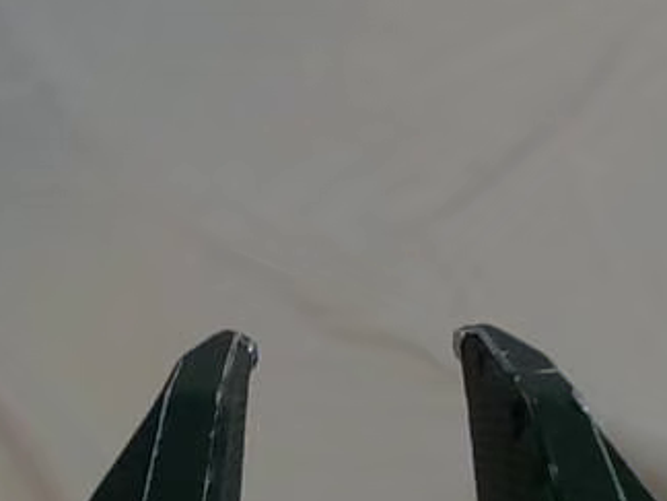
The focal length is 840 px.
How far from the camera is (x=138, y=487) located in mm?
78

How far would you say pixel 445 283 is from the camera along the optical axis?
486 millimetres

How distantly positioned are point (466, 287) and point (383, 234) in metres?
0.060

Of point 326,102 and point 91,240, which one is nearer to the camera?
point 91,240

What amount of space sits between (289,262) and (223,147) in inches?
4.52

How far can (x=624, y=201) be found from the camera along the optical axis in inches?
21.62

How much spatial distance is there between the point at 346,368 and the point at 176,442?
0.358 meters

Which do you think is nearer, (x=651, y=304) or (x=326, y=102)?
(x=651, y=304)

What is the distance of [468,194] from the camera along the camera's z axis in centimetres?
54.1

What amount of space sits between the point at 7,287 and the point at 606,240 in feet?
1.161

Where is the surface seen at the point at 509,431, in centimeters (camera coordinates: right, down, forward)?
(1.9, 1.9, 9.2)

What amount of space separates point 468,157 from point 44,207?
276 millimetres

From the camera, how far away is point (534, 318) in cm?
47.2

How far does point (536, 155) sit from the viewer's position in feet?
1.894

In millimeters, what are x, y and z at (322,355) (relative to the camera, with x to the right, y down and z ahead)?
(-6, 55, 443)

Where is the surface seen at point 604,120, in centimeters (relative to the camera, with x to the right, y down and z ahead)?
(19.5, -9.3, 61.1)

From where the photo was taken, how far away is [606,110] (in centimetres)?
62.3

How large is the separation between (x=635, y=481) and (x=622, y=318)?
0.420 m

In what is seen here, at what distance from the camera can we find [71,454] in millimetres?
395

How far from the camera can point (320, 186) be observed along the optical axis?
1.763 ft
